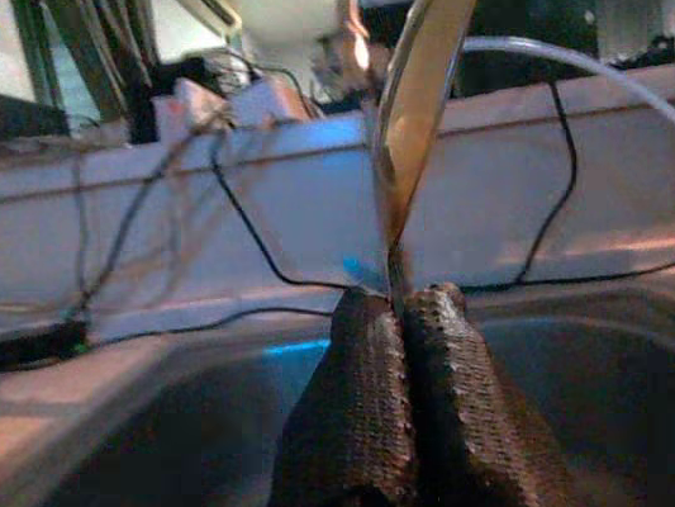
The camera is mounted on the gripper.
closer one? the spoon at (421, 108) / the spot at (600, 301) Answer: the spoon at (421, 108)
closer one? the spot at (628, 506) / the spot at (555, 254) Answer: the spot at (628, 506)
what depth is the spot at (604, 275) at Answer: roughly 56.6 cm
the camera and the spot at (659, 266) more than 30 cm apart? Answer: yes
In three-dimensional space, how far apart are the spot at (604, 275) and the spoon at (421, 108)? Answer: roughly 55.4 cm
What's the z-distance of the spot at (560, 155) from the camera? Answer: roughly 55.0 cm
Is the spot at (3, 179) less than 40 cm out from the lens? Answer: no
